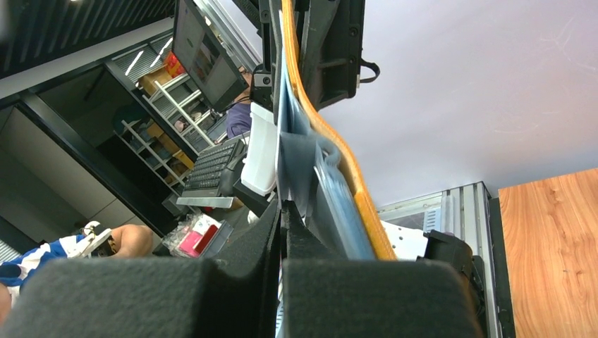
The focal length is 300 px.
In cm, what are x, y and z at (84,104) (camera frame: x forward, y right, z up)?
(394.4, -278.3, 82.5)

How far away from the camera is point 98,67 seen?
3985mm

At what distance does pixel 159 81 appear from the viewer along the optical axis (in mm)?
4124

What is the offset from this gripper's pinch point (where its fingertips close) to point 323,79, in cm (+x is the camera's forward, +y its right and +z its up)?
(5.9, 2.4, 7.9)

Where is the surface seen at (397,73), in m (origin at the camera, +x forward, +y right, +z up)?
(0.611, 0.204, 0.190)

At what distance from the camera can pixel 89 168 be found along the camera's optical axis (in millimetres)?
3599

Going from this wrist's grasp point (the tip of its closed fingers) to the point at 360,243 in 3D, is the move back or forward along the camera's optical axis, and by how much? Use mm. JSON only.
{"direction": "back", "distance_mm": 54}

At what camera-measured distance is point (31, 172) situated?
3.544 m

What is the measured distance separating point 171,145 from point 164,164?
30.4 centimetres

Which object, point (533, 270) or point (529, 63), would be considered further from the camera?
point (529, 63)

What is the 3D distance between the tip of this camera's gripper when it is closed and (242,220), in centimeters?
375.2

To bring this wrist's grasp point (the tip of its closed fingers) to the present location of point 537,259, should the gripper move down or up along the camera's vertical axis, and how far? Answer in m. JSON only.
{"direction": "down", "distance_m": 0.129}

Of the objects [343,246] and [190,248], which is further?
[190,248]

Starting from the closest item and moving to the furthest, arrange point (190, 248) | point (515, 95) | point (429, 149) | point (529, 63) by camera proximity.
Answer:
point (529, 63)
point (515, 95)
point (429, 149)
point (190, 248)

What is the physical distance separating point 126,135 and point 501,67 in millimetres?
4680

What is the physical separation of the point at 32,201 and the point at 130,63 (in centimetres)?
212.5

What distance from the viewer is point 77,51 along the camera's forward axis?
3.739 meters

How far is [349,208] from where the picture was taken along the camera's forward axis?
98mm

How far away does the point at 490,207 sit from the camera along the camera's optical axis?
0.634 meters

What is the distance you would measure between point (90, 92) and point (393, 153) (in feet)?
15.019

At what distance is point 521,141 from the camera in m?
0.596

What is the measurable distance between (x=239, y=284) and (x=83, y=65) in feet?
15.565

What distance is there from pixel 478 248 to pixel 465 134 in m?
0.234

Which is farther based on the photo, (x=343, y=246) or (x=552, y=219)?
(x=552, y=219)

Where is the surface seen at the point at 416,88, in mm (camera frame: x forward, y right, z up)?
(613, 244, 160)

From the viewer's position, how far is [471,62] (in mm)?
549

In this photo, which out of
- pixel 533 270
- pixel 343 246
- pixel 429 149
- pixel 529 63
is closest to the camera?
pixel 343 246
